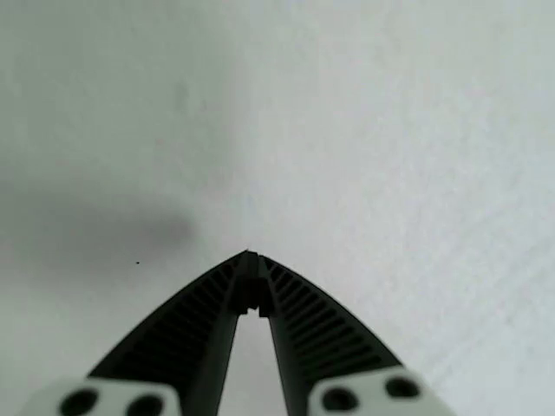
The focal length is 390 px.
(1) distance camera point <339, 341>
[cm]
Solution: That's 8.9 centimeters.
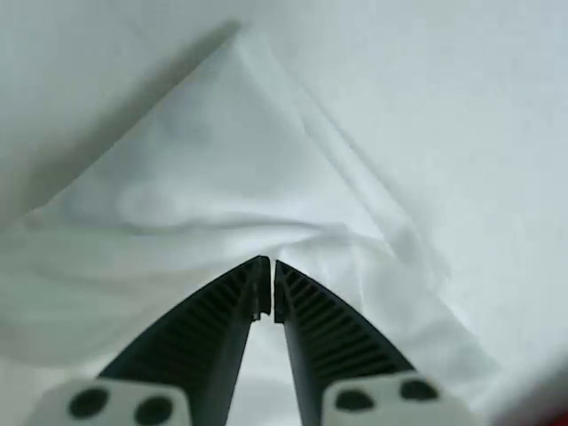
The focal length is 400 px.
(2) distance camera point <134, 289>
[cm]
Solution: That's 15.2 centimeters.
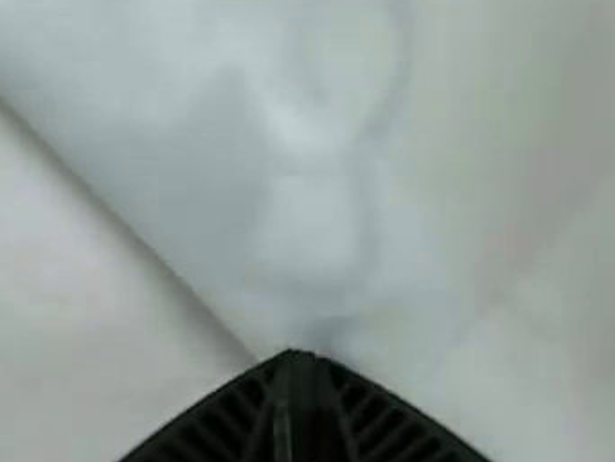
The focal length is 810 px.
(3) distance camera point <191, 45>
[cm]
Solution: That's 14.0 centimeters.
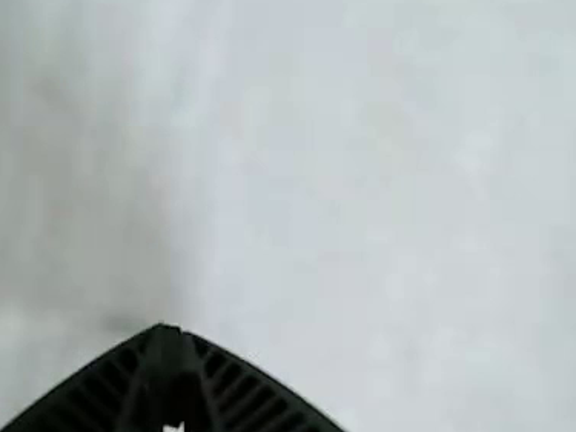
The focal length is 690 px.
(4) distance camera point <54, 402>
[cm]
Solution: That's 9.9 centimeters.
